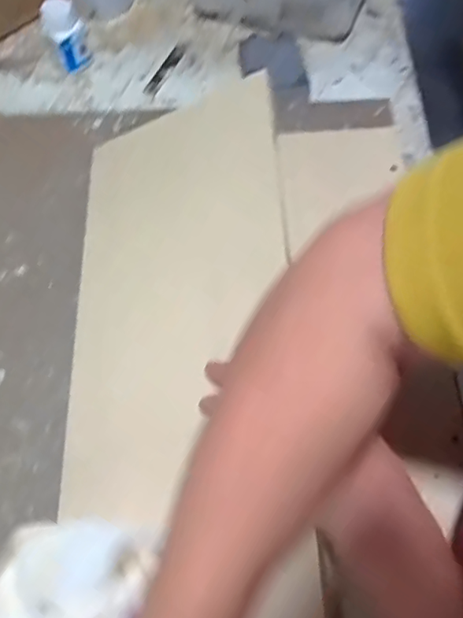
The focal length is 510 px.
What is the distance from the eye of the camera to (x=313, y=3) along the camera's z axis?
0.661 metres

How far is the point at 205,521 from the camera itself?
228 mm

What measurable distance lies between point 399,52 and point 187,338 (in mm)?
495

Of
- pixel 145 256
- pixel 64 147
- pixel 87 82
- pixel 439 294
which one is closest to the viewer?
pixel 439 294

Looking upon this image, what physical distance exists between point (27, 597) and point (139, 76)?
0.603m

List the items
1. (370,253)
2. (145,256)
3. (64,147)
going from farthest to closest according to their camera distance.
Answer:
(64,147) → (145,256) → (370,253)

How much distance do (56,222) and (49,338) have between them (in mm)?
134

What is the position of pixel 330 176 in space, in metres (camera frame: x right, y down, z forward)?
(0.090, -0.121, 0.492)

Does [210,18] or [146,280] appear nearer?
[146,280]

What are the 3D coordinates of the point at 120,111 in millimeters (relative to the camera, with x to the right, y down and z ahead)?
(-134, -233, 619)

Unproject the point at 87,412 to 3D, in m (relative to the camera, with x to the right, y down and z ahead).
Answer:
(-0.116, 0.084, 0.396)

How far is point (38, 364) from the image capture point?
1.448 ft

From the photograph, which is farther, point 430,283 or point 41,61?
point 41,61

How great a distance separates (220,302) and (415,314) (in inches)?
8.63

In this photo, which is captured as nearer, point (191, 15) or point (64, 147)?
point (64, 147)

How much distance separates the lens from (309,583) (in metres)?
0.295

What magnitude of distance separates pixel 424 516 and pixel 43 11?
0.669 m

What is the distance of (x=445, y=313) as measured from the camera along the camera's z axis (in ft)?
0.625

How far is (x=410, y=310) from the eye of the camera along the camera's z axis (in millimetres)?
197

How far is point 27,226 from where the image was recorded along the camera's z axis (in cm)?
51.6

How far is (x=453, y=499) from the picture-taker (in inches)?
13.64

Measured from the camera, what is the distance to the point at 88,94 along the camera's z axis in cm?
64.7

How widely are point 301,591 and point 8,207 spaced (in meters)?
0.450
